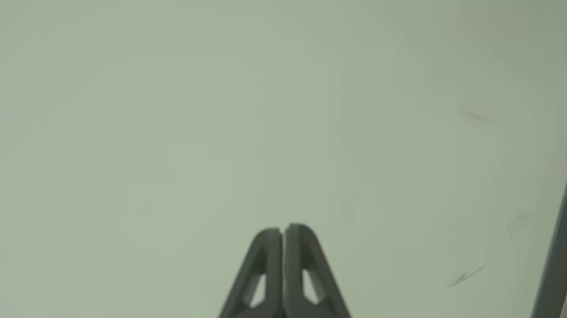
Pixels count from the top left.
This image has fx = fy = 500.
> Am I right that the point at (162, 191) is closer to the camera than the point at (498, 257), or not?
Yes.
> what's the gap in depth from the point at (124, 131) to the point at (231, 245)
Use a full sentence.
The extra depth of the point at (231, 245) over the point at (124, 131) is 3.6in.
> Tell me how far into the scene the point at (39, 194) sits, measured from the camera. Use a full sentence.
The depth at the point at (39, 194) is 22.3in.
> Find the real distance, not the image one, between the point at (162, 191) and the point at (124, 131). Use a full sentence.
The real-world distance between the point at (162, 191) and the point at (124, 131) is approximately 3.4in.
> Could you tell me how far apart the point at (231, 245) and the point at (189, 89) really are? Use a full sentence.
The estimated distance from the point at (189, 89) to the point at (231, 245) is 8.3in.
